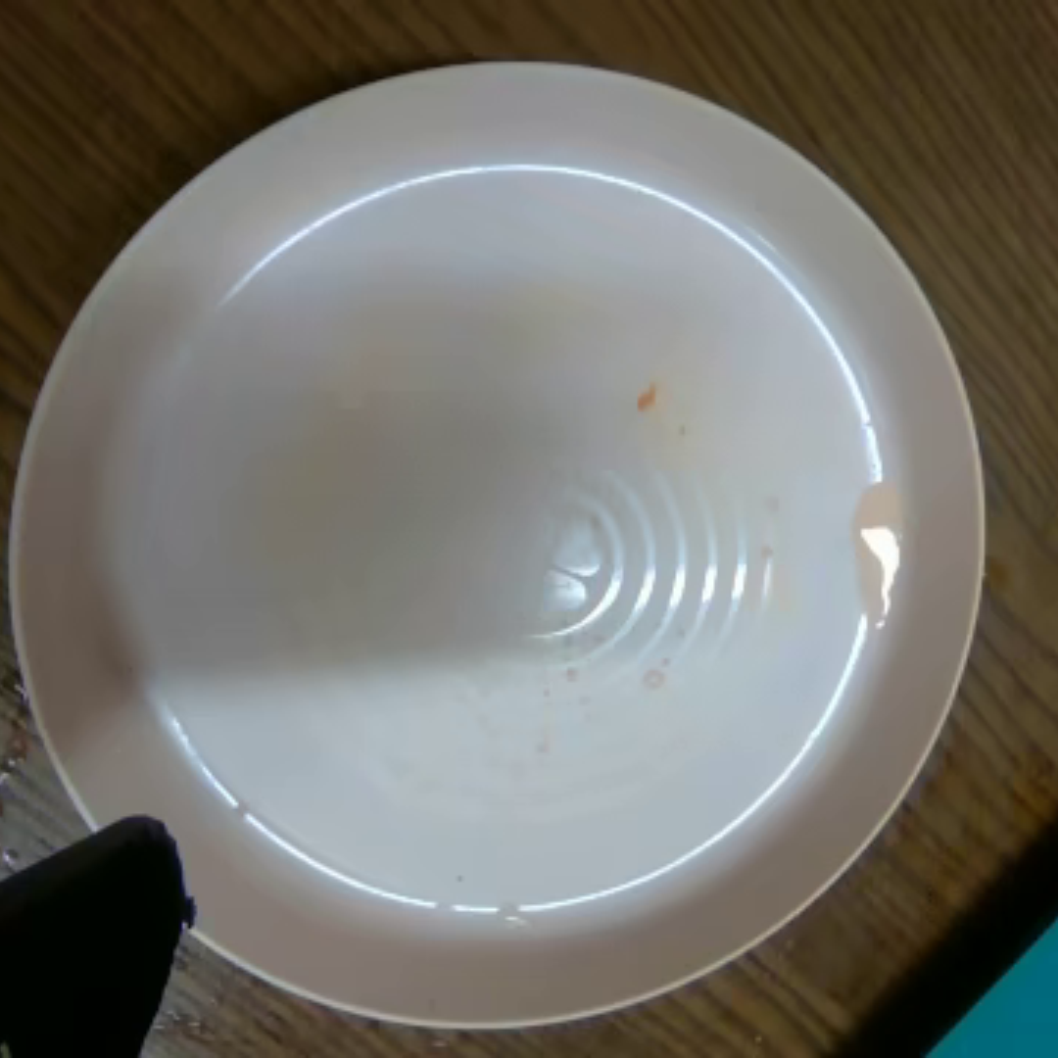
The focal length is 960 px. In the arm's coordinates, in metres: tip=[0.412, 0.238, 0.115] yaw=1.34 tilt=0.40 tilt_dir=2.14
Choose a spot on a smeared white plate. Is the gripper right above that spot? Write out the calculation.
Smeared white plate: pixel (498, 518)
Spot straight below the gripper: (485, 602)
Error right in the picture ≈ 0.003 m
Error up in the picture ≈ 0.018 m
Picture right, in the arm's axes = (cos(yaw), sin(yaw)) = (cos(1.34), sin(1.34)) = (0.229, 0.973)
Picture up, in the arm's axes = (-sin(yaw), cos(yaw)) = (-0.973, 0.229)
Move = error right × picture right + error up × picture up = 0.003 × (0.229, 0.973) + 0.018 × (-0.973, 0.229) = (-0.017, 0.007) m
Goal = tip + move = (0.412, 0.238) + (-0.017, 0.007) = (0.395, 0.245) m
Length of the move = √((-0.017)² + 0.007²) = 0.018 m
Lined up (within 0.02 m)? 0.018 < 0.02, so yes
